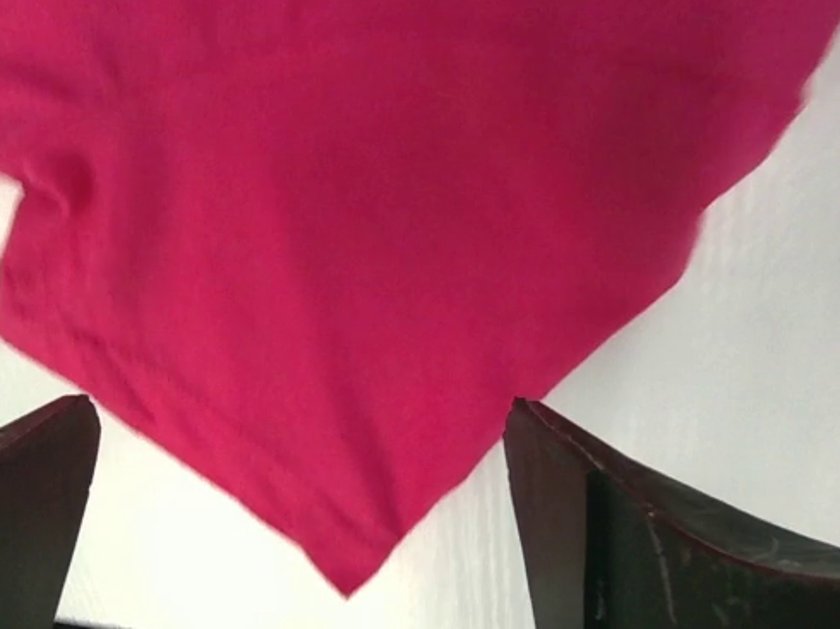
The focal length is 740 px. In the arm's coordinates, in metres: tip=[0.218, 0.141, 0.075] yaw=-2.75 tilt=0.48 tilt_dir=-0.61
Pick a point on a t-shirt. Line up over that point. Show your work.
T-shirt: at (371, 137)
Where the gripper would land: (360, 292)
Gap right in the image ≈ 0.002 m
Gap up in the image ≈ 0.042 m
Image right, in the arm's axes = (cos(yaw), sin(yaw)) = (cos(-2.75), sin(-2.75)) = (-0.924, -0.382)
Image up, in the arm's axes = (-sin(yaw), cos(yaw)) = (0.382, -0.924)
Move = gap right × image right + gap up × image up = 0.002 × (-0.924, -0.382) + 0.042 × (0.382, -0.924) = (0.014, -0.040) m
Target = tip + move = (0.218, 0.141) + (0.014, -0.040) = (0.232, 0.101) m
Distance to move = √(0.014² + (-0.040)²) = 0.042 m
Lined up before moving (within 0.02 m)? 0.042 ≥ 0.02, so no
